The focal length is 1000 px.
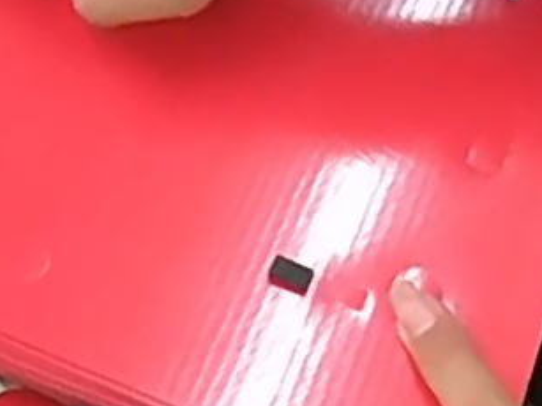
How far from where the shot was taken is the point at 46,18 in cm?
32.1

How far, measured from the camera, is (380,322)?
0.918 feet

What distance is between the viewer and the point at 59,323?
0.277 m

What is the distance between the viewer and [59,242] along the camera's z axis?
0.951 feet

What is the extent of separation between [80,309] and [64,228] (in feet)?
0.085

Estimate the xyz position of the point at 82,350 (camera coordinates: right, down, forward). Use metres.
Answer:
(-0.052, 0.041, 0.276)

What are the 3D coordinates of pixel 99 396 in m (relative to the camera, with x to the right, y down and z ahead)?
(-0.048, 0.054, 0.278)

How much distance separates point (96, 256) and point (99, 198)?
19mm

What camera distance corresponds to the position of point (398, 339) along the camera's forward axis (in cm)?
27.8

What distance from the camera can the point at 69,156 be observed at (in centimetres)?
30.3

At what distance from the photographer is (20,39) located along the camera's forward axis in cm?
31.9

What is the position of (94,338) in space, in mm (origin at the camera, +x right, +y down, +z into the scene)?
(-50, 38, 279)

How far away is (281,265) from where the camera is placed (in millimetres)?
282

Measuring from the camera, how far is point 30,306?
27.8 cm
